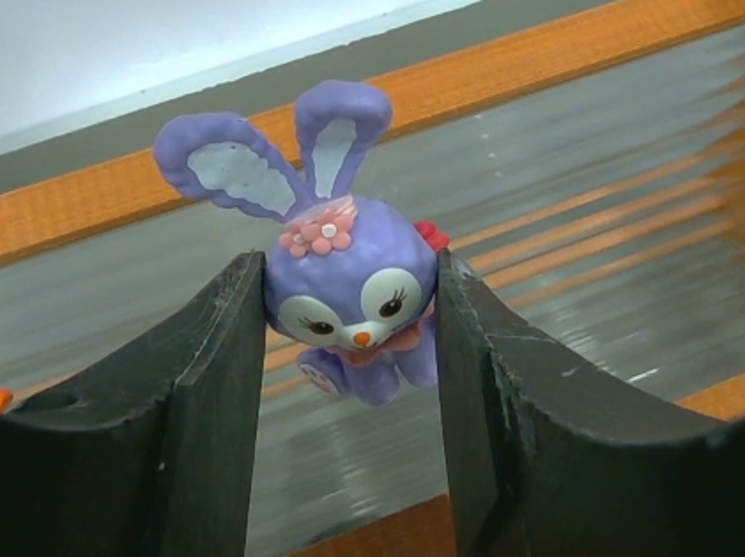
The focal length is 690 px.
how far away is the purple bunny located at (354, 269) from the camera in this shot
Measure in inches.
Approx. 5.0 inches
